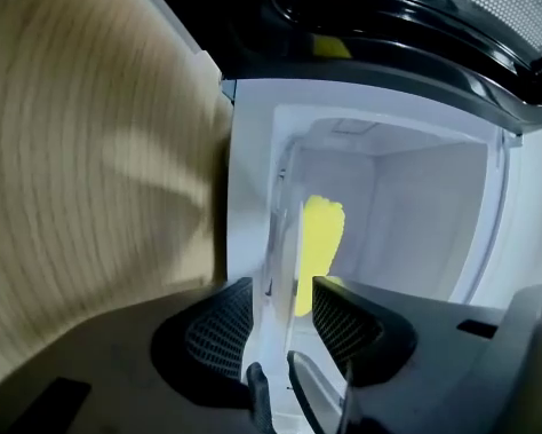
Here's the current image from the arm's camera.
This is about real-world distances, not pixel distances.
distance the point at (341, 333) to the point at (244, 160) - 11.0 centimeters
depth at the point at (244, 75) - 7.1 centimeters
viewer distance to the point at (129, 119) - 4.5 centimeters
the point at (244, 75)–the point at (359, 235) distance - 34.7 centimeters
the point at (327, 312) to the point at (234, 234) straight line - 7.6 centimeters
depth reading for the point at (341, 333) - 7.2 centimeters
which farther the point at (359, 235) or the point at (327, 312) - the point at (359, 235)
